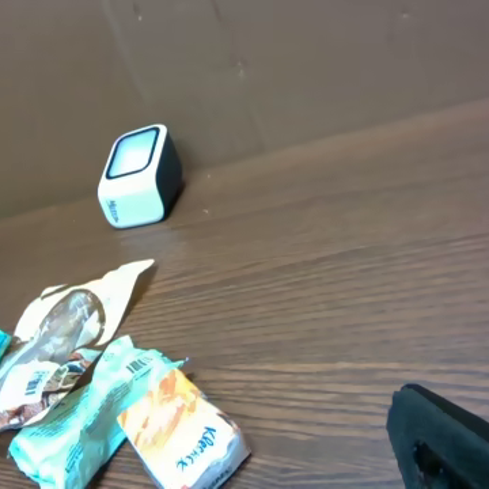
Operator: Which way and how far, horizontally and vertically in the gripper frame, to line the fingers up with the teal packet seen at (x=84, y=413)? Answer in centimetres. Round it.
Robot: 7 cm to the left, 16 cm down.
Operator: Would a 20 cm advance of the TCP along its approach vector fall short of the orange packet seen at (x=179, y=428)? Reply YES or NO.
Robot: NO.
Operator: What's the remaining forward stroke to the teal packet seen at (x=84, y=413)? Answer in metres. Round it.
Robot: Around 0.15 m.
